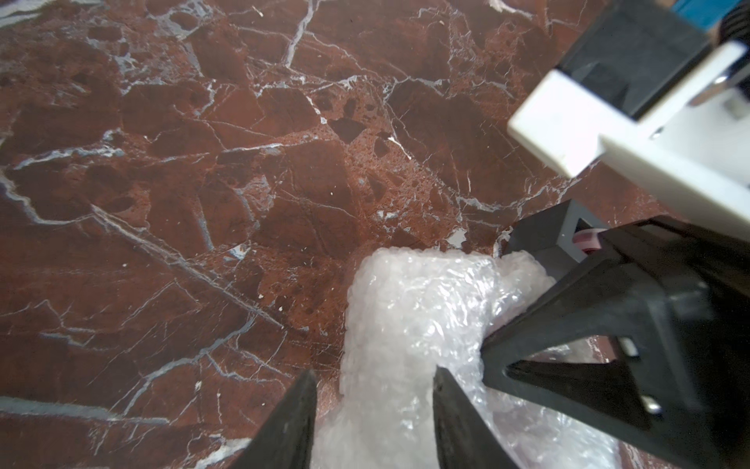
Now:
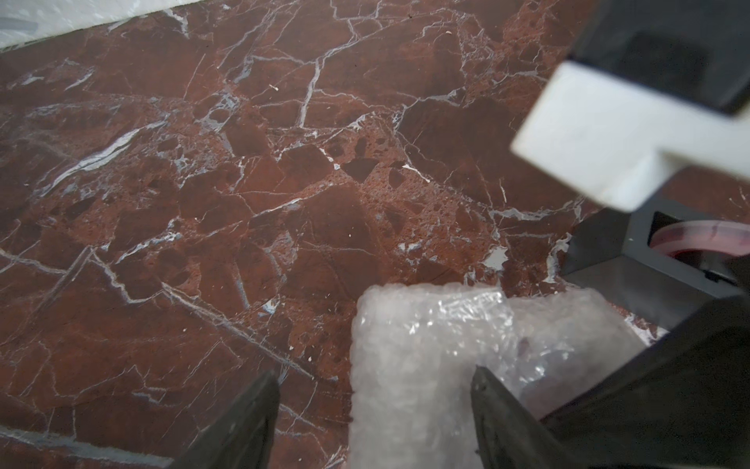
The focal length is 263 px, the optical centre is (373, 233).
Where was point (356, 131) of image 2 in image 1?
[346, 90]
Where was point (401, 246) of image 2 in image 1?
[380, 213]
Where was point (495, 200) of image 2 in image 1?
[462, 188]
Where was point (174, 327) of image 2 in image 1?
[110, 260]
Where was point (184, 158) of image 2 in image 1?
[131, 59]
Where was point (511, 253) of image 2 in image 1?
[469, 235]
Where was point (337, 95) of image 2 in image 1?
[329, 45]
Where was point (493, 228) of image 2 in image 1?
[458, 212]
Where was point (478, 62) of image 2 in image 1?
[462, 61]
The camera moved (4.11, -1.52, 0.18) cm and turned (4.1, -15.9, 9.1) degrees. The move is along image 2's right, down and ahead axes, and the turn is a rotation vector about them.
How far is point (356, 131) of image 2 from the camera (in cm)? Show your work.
In image 1: (346, 90)
Lens distortion: small, but non-square pixels can throw off triangulation
Depth by eye ~ 24.2 cm
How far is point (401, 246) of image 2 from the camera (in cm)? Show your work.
In image 1: (380, 213)
Lens distortion: small
Without the rotation = (380, 213) rotated by (-4.1, 15.9, -9.1) degrees = (453, 225)
Parallax in x = 453 - 401 = 52 px
Pixels from centre = 453 - 373 = 80 px
Depth = (focal length * move right - pixels from centre * move ahead) / parallax = (263 * 4.11 - 80 * 0.18) / 52 = (1080.93 - 14.4) / 52 = 1066.53 / 52 = 20.5 cm
